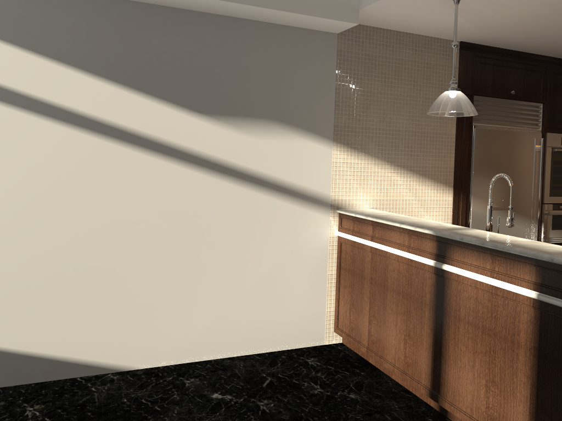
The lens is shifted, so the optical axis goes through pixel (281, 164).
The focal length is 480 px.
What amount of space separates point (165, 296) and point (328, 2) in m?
2.38

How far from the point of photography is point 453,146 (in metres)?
4.34

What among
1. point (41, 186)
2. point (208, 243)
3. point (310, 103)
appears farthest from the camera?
point (310, 103)

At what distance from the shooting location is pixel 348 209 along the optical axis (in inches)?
153

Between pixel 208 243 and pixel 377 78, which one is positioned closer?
pixel 208 243

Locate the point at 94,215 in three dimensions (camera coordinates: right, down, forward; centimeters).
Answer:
(-122, 33, 317)

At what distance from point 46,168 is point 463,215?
3.44 metres

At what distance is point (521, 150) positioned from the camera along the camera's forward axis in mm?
4678

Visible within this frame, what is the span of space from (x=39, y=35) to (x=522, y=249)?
299 cm

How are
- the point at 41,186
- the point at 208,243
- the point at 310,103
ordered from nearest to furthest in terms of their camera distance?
the point at 41,186, the point at 208,243, the point at 310,103

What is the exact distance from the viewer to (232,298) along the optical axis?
3.56 metres

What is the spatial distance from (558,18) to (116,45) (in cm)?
317

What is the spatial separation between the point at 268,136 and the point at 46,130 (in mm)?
1496

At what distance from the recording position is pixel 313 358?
3597 mm

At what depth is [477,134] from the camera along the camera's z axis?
14.6 ft

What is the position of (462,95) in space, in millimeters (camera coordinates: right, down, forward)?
(1160, -445, 3090)

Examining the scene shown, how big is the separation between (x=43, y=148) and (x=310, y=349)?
7.95 feet

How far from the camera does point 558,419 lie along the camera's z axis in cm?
212

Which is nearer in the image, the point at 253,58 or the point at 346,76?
the point at 253,58

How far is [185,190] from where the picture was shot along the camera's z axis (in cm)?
340

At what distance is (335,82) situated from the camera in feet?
12.6

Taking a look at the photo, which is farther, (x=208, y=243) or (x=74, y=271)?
(x=208, y=243)

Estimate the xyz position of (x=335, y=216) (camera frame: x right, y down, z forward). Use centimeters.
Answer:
(44, 42, 389)
